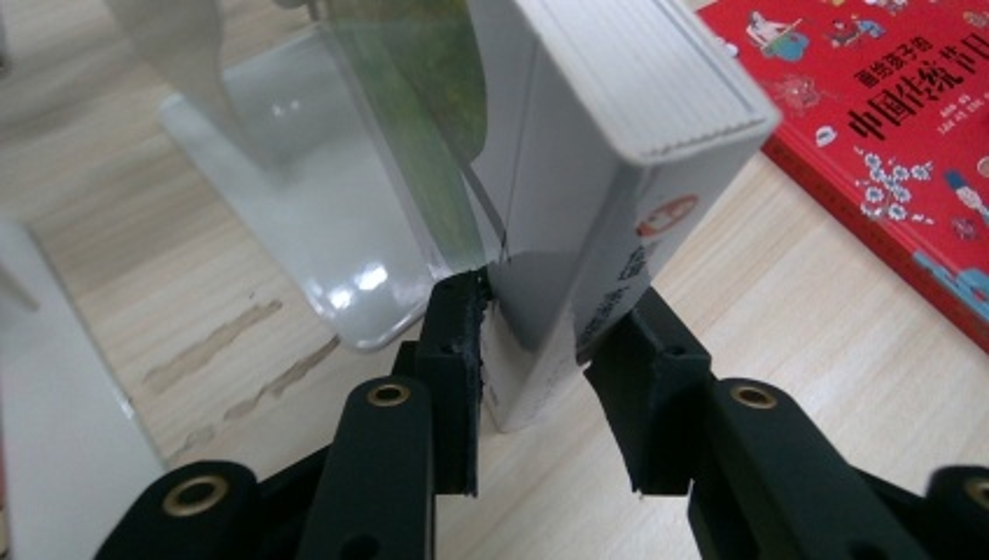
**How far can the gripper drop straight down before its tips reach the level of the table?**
Roughly 56 mm

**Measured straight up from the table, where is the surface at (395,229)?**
Roughly 0 mm

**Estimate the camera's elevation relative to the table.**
Roughly 160 mm

